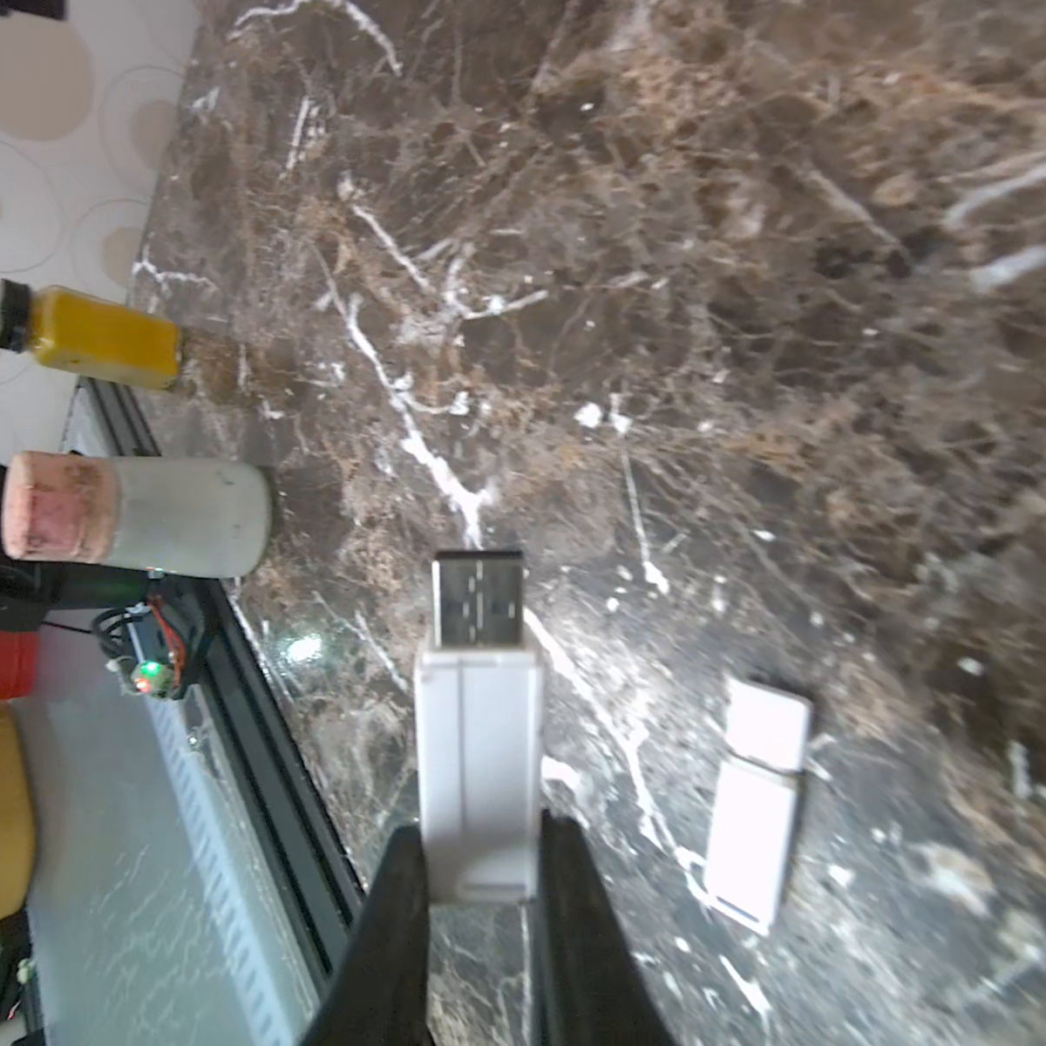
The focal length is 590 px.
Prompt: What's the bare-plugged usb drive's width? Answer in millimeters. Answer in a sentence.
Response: I'd put it at 18 mm.

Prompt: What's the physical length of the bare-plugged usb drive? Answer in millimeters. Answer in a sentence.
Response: It measures roughly 50 mm.

